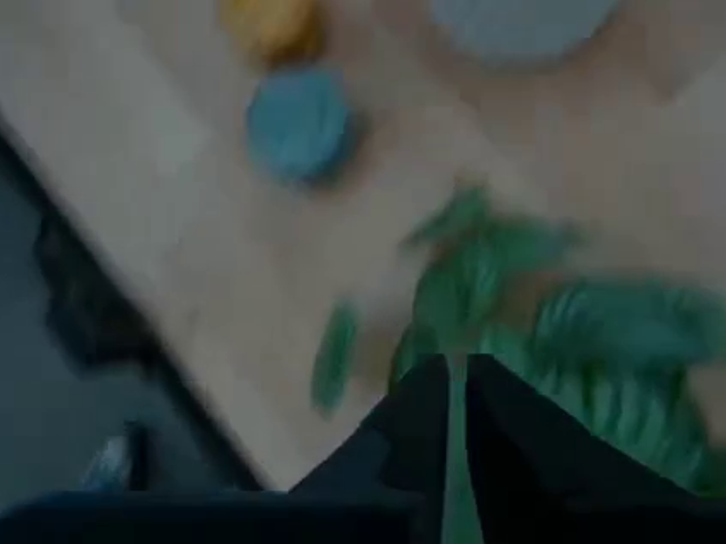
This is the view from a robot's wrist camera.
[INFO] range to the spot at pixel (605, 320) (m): 0.234
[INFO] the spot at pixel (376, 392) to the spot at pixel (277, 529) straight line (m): 0.318
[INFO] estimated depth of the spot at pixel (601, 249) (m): 0.311
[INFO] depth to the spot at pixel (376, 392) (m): 0.346
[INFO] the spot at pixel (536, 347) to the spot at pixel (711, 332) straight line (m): 0.073
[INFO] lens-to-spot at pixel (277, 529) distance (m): 0.034
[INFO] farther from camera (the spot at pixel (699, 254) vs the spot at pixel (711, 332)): spot at pixel (699, 254)
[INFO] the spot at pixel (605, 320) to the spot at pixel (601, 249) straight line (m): 0.090
